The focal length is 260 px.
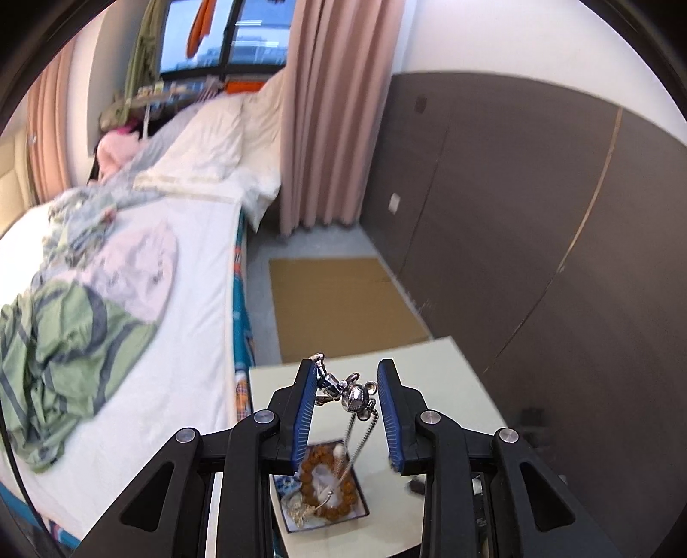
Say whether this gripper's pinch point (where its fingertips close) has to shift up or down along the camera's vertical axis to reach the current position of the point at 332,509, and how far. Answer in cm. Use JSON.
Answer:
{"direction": "down", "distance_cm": 24.0}

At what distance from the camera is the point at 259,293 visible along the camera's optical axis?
124.5 centimetres

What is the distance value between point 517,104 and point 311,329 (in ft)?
4.048

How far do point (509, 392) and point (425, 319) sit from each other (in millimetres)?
579

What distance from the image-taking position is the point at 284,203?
1434 mm

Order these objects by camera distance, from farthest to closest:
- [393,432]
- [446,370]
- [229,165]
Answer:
[229,165], [446,370], [393,432]

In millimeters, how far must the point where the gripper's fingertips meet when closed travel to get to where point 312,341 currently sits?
979

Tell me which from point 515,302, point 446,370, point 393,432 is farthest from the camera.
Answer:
point 515,302

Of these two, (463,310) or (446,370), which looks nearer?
(446,370)

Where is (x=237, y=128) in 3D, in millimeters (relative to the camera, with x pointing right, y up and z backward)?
(-635, 996, -1221)

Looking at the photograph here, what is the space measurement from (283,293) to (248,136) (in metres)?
1.000

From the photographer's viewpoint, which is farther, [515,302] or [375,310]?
[375,310]

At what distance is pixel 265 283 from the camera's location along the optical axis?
1313 millimetres

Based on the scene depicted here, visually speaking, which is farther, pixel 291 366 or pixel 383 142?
pixel 383 142

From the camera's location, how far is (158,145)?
1.089 metres

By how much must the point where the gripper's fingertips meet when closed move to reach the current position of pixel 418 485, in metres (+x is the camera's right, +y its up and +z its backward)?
(0.078, -0.163, -0.090)

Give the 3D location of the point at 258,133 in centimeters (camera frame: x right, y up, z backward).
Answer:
(-53.8, 101.6, -133.6)

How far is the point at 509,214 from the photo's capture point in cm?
75.0

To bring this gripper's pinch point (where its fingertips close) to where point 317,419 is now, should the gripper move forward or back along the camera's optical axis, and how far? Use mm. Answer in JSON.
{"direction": "forward", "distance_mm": 261}

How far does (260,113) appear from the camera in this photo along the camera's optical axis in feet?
4.416

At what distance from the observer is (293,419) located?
77 mm

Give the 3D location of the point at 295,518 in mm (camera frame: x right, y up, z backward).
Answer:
(-66, -290, -254)

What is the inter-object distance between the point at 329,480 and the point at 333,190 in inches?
64.68

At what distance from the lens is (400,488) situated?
318mm

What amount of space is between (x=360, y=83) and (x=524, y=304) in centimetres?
145.7

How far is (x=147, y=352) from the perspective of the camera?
1.302 ft

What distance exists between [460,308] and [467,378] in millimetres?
588
